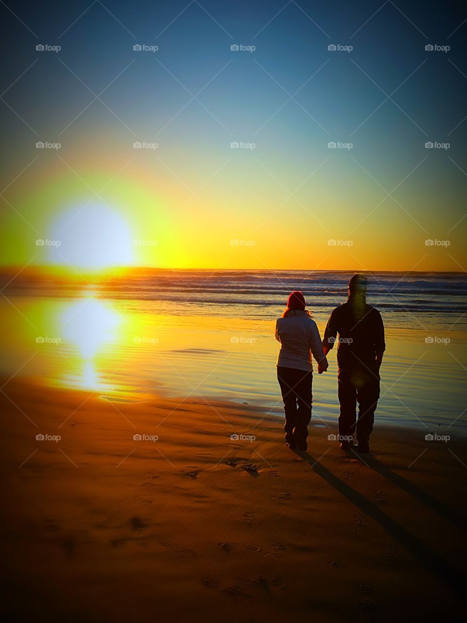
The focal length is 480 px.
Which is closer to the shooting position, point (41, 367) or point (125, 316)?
point (41, 367)

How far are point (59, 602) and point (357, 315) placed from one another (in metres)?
4.45

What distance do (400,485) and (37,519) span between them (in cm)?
354

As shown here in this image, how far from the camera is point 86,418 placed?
705cm

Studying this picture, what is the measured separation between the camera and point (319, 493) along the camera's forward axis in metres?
4.80

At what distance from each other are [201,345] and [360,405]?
772 centimetres

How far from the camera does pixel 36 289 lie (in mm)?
37312

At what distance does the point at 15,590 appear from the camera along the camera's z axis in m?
3.35

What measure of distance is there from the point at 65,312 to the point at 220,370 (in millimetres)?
13122

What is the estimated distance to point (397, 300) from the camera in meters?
28.5

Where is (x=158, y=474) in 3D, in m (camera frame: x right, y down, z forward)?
(-0.81, 1.74, 5.16)

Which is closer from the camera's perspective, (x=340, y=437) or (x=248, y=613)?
(x=248, y=613)

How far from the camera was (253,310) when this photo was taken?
76.6 feet

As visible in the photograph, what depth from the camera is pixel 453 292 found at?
31.8 m

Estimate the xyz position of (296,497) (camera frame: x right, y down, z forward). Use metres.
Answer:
(0.62, 1.81, 4.71)

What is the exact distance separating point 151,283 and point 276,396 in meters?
37.0

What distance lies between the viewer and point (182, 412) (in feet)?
24.6

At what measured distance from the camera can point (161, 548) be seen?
3811 millimetres

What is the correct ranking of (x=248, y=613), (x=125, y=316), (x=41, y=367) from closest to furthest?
(x=248, y=613) < (x=41, y=367) < (x=125, y=316)

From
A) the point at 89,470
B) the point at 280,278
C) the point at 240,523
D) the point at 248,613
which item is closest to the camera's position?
the point at 248,613

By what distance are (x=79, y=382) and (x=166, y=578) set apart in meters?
6.47

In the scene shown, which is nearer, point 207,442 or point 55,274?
point 207,442

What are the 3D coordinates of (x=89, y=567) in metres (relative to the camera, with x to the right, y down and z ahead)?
(-1.07, 1.89, 3.57)
